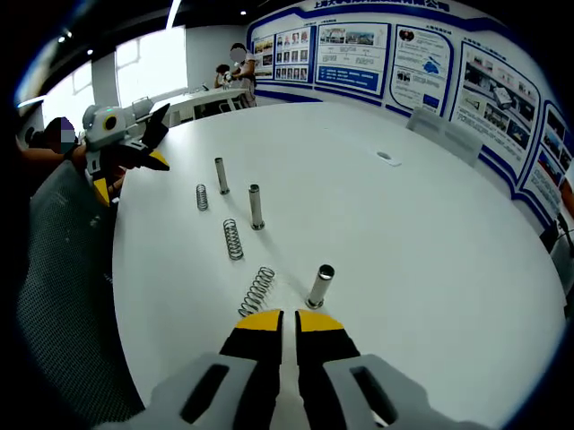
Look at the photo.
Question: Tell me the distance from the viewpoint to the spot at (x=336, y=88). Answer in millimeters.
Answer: The camera is 2086 mm from the spot at (x=336, y=88).

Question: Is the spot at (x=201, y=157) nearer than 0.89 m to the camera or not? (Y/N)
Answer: Y

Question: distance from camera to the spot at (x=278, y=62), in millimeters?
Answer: Roughly 2619 mm.

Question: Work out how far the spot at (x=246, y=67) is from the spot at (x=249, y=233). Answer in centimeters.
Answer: roughly 275.3 cm

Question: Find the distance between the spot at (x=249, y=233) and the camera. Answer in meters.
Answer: 0.225 m from the camera.

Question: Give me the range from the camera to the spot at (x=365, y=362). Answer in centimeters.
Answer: 5.6 cm, roughly.

